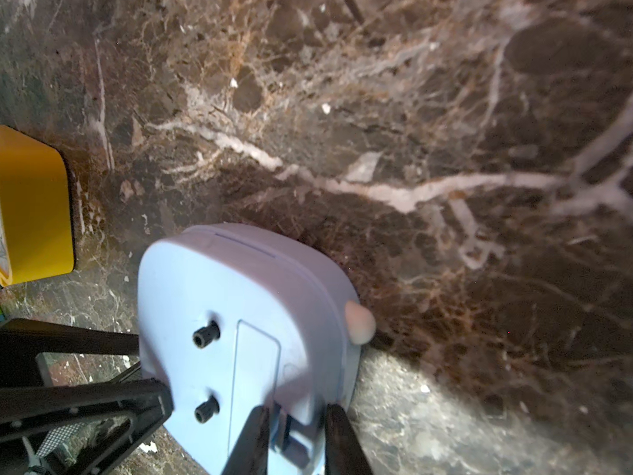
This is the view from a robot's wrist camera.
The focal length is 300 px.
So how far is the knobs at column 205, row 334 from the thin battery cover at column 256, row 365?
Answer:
0.019 m
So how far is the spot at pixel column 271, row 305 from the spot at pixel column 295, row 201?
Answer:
0.047 m
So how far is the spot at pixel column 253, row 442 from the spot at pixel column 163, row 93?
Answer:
0.153 m
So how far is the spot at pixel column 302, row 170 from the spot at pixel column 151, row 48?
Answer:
0.107 m
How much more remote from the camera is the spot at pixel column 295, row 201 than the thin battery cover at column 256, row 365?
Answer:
0.028 m
